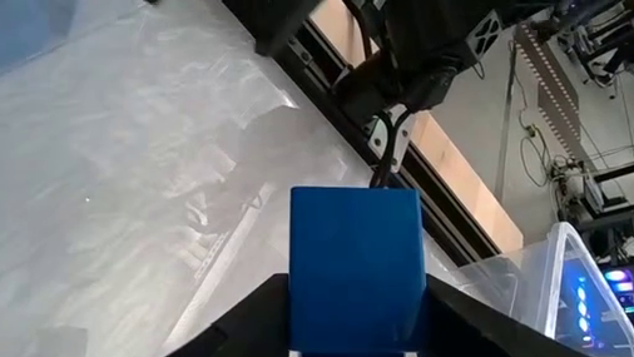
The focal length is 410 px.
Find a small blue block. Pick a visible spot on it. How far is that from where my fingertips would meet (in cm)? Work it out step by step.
Where the fingertips would meet: at (346, 293), depth ≈ 10.9 cm
Small blue block: at (356, 263), depth ≈ 9.4 cm
Forward = object depth - fingertip depth = 9.4 - 10.9 = -1.5 cm
Right of the fingertips ≈ 0.1 cm
Down from the fingertips ≈ -0.9 cm
Distance = √(forward² + right² + down²) = √((-1.5)² + 0.1² + (-0.9)²) = 1.8 cm
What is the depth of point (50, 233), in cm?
24.2
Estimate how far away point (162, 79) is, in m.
0.325
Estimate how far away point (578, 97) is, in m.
4.263
